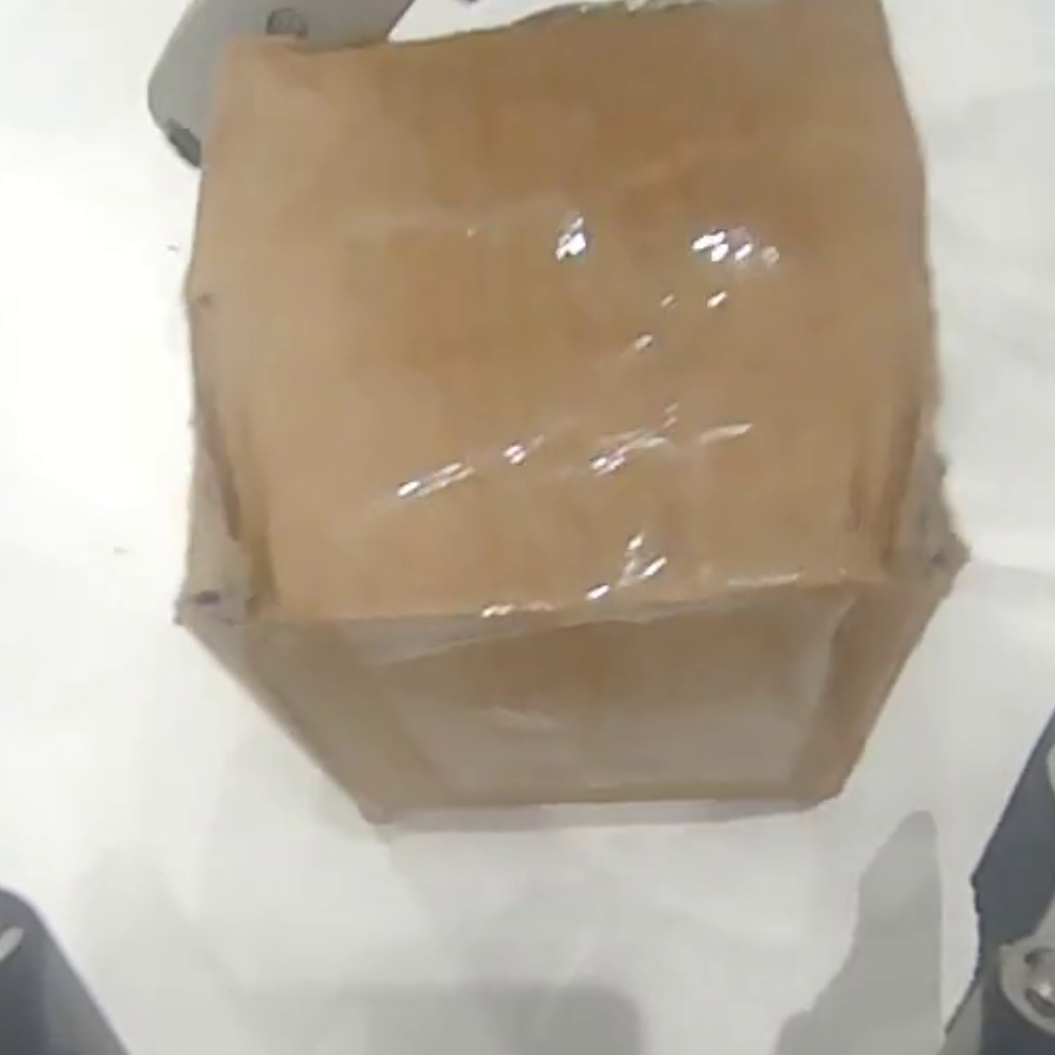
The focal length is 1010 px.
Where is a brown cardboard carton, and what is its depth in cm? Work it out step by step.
Location: (573, 485)
Opposite edges: (195, 451), (935, 380)
Size in the image = √((935 − 195)² + (451 − 380)²) = 743 px
Real size ≈ 7.4 cm
Distance = focal length × real size / size in the image = 1010 × 7.4 / 743 = 10.1 cm
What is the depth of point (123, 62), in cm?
25.5
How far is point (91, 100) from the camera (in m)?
0.251
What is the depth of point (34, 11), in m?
0.269
